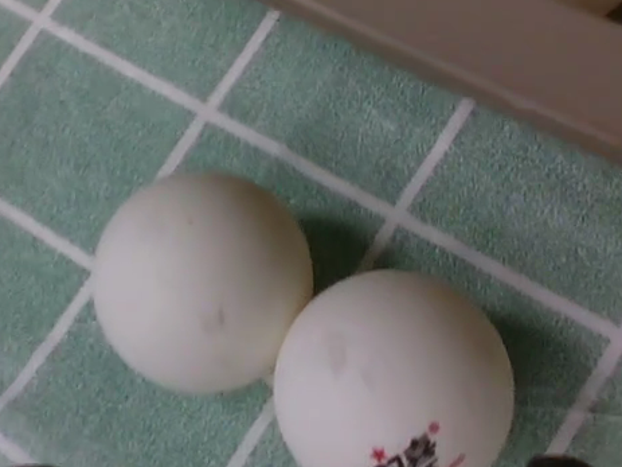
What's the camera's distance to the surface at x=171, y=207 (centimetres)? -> Maybe 21.1 cm.
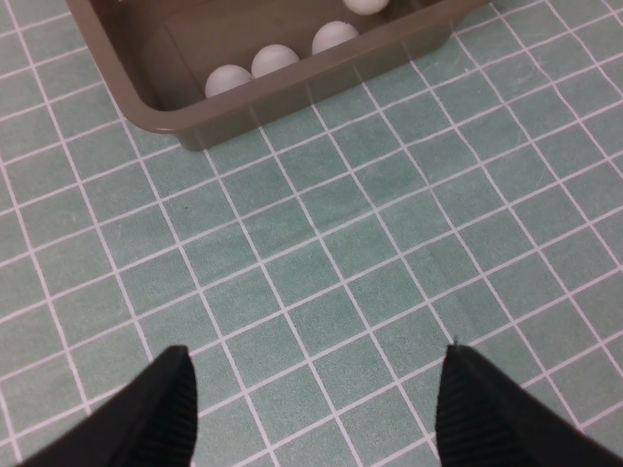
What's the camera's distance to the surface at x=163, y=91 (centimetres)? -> Maybe 47.0 cm.
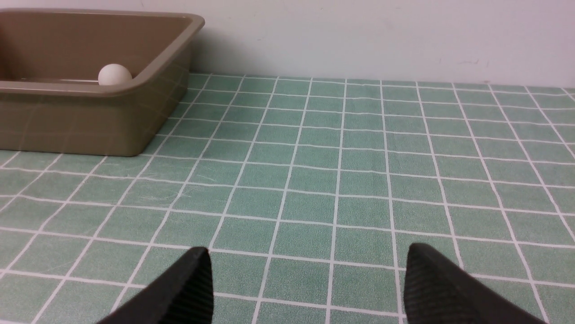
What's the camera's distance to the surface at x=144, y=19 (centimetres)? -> Maybe 52.0 cm.
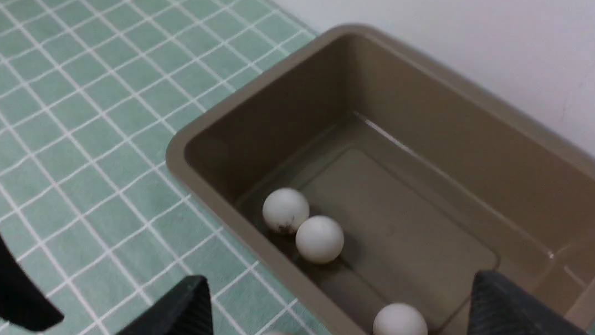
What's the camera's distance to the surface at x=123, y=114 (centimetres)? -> Maybe 53.0 cm.
